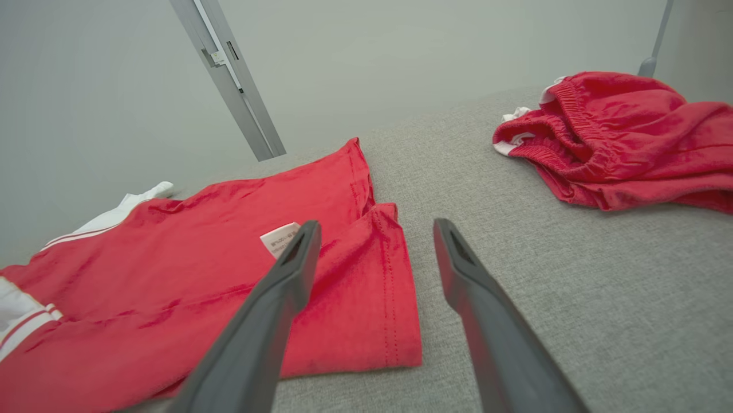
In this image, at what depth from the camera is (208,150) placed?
678 mm

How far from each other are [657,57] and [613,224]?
0.799 metres

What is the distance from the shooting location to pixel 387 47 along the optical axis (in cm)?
59.7

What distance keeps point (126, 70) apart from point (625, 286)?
2.678 feet

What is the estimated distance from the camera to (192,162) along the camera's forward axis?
2.261ft

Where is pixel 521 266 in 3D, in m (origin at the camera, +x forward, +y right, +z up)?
(0.174, 0.096, -0.038)

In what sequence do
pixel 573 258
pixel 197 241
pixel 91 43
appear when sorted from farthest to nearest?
pixel 91 43
pixel 197 241
pixel 573 258

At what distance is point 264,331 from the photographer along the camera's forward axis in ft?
0.221

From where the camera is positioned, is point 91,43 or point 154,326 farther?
point 91,43

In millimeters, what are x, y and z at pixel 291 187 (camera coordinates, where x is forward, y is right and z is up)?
(299, -78, 19)

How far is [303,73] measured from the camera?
0.608 meters

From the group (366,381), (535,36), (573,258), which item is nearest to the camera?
(366,381)

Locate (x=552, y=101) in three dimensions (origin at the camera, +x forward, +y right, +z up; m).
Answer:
(0.252, 0.167, 0.093)

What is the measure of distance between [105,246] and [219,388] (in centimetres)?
33.0

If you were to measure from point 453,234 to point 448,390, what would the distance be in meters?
0.090

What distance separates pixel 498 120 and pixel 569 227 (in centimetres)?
17.9

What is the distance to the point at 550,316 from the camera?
149 mm

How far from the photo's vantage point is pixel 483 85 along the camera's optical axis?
666 millimetres

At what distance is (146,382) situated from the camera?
0.505 ft

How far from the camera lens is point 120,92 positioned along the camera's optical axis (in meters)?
0.579

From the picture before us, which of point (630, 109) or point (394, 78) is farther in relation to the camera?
point (394, 78)

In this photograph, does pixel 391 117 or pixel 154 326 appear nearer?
pixel 154 326

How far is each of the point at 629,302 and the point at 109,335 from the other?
0.324 metres
